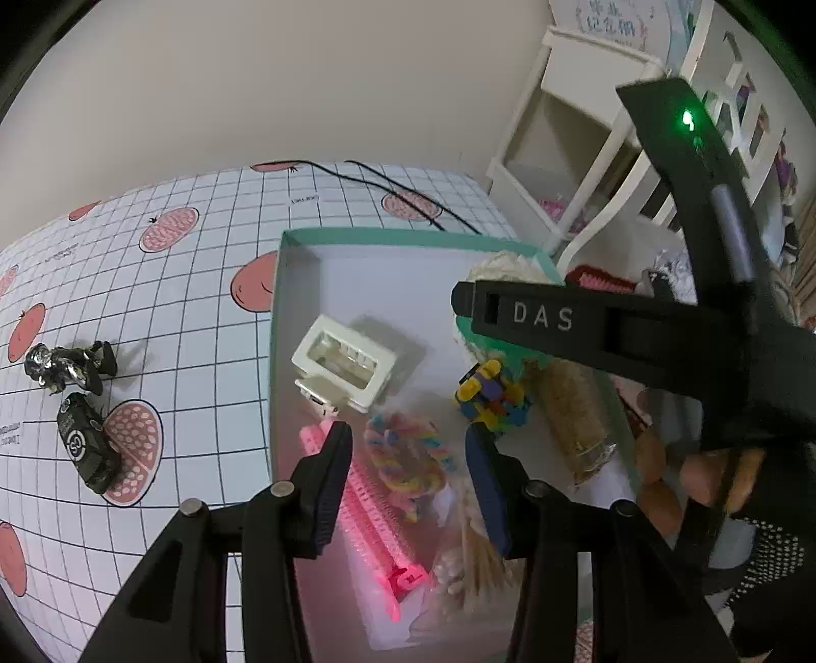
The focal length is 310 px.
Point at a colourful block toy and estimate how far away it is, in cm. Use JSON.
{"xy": [488, 394], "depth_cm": 16.3}
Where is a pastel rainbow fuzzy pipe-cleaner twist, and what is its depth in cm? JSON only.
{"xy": [412, 461], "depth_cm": 14.1}
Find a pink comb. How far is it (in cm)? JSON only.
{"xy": [366, 521], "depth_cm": 12.9}
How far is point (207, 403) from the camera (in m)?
0.160
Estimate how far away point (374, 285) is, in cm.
23.1
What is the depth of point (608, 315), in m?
0.062
